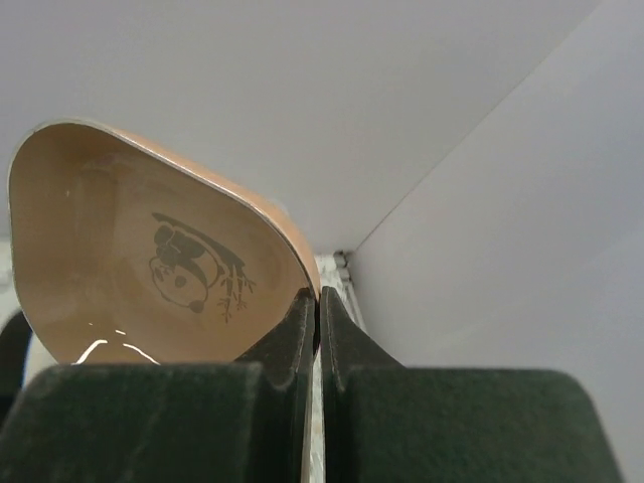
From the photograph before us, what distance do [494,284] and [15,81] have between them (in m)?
0.575

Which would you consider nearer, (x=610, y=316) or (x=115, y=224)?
(x=115, y=224)

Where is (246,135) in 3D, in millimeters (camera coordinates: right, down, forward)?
(-93, -134, 479)

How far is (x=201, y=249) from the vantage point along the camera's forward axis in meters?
0.188

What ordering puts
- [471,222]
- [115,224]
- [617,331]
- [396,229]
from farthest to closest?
[396,229] > [471,222] > [617,331] > [115,224]

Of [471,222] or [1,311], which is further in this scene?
[471,222]

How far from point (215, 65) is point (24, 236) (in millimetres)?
283

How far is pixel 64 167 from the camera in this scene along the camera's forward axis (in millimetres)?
170

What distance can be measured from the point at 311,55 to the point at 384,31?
80 mm

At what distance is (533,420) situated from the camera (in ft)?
0.104

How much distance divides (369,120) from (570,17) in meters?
0.253

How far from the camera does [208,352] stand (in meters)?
0.206

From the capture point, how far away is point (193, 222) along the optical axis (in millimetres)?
184

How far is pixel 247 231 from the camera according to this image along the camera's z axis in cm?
17.3

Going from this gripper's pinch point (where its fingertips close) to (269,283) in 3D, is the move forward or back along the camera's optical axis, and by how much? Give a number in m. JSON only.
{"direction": "forward", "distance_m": 0.028}

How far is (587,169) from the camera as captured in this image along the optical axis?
440 mm

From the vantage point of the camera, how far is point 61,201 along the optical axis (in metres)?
0.180

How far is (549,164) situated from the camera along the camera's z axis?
0.477 metres

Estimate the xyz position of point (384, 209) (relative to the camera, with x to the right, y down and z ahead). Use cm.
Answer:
(11.0, -6.4, 69.8)

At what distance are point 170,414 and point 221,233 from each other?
0.153m

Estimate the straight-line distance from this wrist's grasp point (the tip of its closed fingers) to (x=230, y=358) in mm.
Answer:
79

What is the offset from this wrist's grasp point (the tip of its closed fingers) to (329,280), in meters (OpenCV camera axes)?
(0.014, 0.043, 0.572)

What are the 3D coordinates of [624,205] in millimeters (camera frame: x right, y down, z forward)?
(315, -42, 407)

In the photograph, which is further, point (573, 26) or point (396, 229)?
point (396, 229)

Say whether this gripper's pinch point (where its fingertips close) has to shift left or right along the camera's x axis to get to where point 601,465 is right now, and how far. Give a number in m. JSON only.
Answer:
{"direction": "right", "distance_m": 0.023}

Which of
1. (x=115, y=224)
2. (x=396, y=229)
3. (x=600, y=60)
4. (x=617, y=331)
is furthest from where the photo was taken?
(x=396, y=229)

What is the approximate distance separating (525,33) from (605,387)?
0.401 meters
